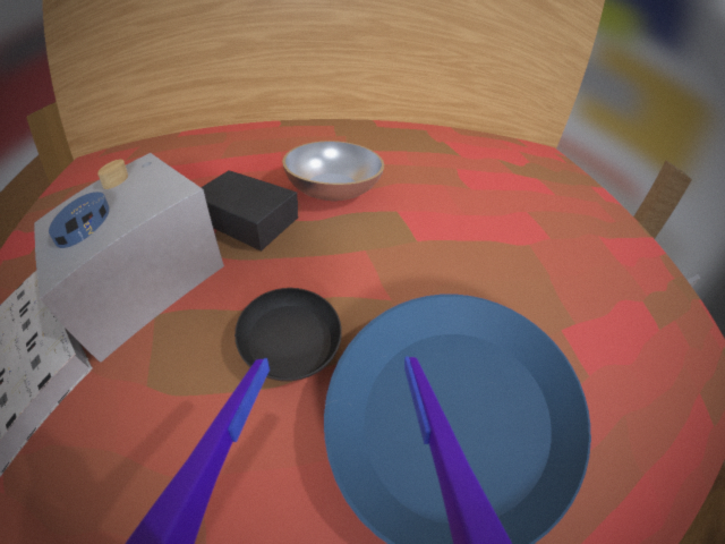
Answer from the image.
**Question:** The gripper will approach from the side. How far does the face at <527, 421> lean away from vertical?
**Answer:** 90 deg

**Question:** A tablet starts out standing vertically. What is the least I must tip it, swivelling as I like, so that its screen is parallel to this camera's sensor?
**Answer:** 46 deg

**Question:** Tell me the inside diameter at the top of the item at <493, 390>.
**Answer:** 18.1 cm

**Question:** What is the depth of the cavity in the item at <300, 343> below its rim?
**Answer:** 1.3 cm

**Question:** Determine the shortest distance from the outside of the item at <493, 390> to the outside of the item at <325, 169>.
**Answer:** 13.4 cm

